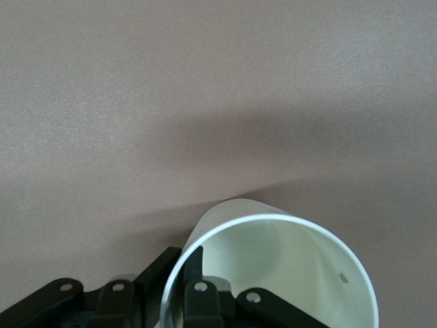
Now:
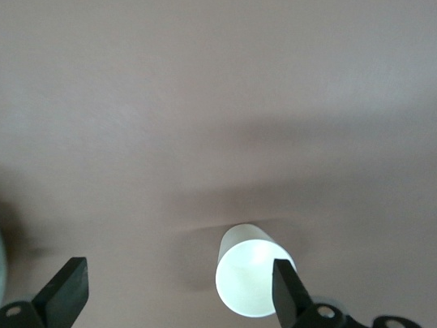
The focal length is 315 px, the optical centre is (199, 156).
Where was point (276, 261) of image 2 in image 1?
on the gripper
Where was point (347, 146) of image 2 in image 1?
[429, 26]
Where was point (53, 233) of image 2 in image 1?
out of view
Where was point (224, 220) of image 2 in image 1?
[195, 195]
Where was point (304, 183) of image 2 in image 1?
[349, 109]
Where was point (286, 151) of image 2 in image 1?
[308, 45]
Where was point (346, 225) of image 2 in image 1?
out of view
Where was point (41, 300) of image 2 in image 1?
on the gripper
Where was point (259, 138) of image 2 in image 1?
[252, 22]
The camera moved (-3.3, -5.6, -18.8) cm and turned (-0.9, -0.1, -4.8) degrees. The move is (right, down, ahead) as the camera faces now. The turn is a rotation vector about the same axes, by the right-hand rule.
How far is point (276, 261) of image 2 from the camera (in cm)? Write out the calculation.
In image 1: it moves with the camera, so can't triangulate
Depth ≈ 14.5 cm
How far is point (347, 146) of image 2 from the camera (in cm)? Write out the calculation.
In image 1: (429, 26)
Lens distortion: small
Corrected for the turn = (429, 26) rotated by (0.9, 0.1, 4.8) degrees = (442, 40)
Parallax in y = 40 - 146 = -106 px
Pixels from centre = 40 - 156 = -116 px
Depth = (focal length × move down - pixels from centre × move ahead) / parallax = (315 × (-5.6) - (-116) × (-18.8)) / (-106) = (-1764 - 2180.8) / (-106) = -3944.8 / (-106) = 37.2 cm
